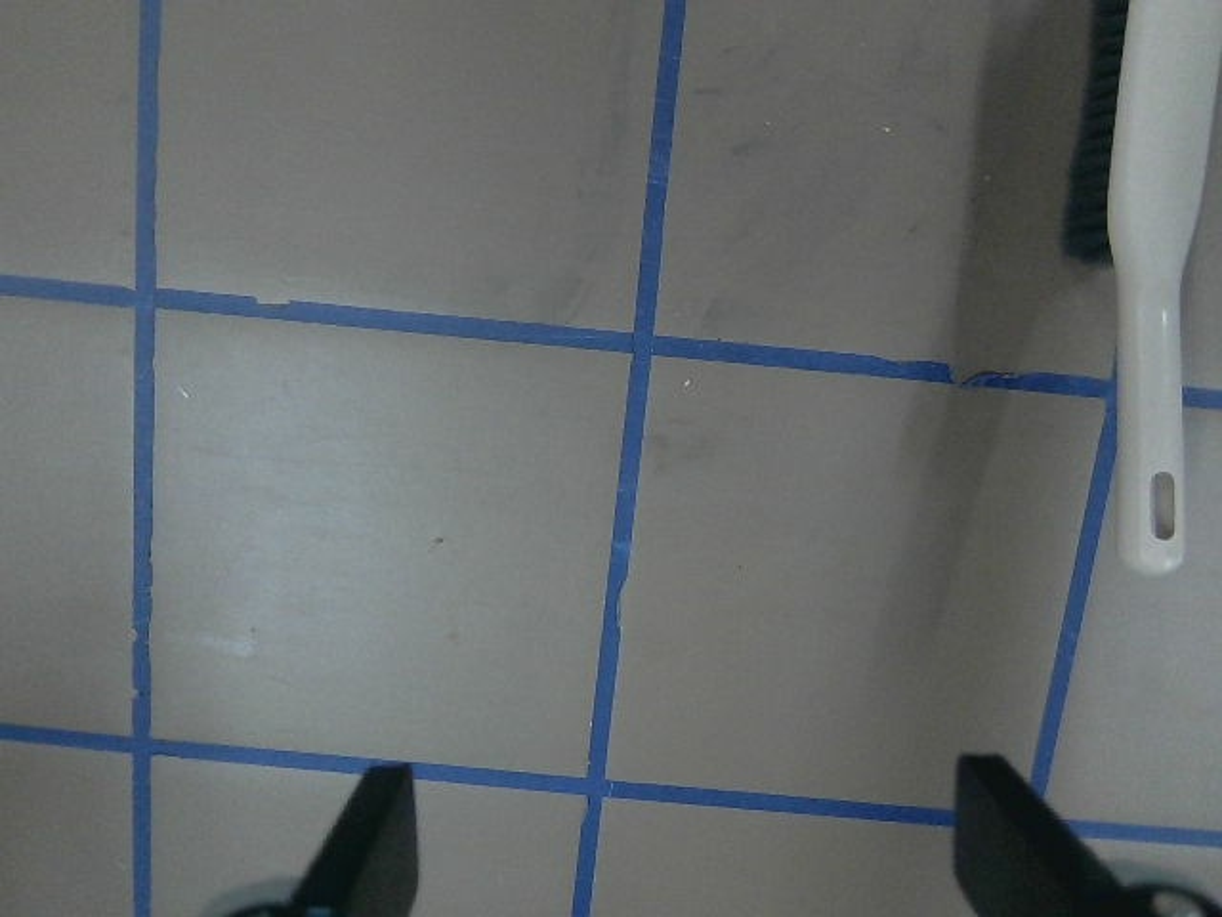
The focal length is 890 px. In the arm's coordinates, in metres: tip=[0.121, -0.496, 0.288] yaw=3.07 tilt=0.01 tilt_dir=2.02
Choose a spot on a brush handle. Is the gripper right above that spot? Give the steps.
Brush handle: pixel (1173, 37)
Where the gripper would land: (640, 510)
Error right in the picture ≈ 0.217 m
Error up in the picture ≈ 0.201 m
Picture right, in the arm's axes = (cos(yaw), sin(yaw)) = (cos(3.07), sin(3.07)) = (-0.997, 0.072)
Picture up, in the arm's axes = (-sin(yaw), cos(yaw)) = (-0.072, -0.997)
Move = error right · picture right + error up · picture up = 0.217 · (-0.997, 0.072) + 0.201 · (-0.072, -0.997) = (-0.231, -0.185) m
Target = tip + move = (0.121, -0.496) + (-0.231, -0.185) = (-0.110, -0.681) m
Length of the move = √((-0.231)² + (-0.185)²) = 0.296 m
Lined up (within 0.02 m)? 0.296 ≥ 0.02, so no
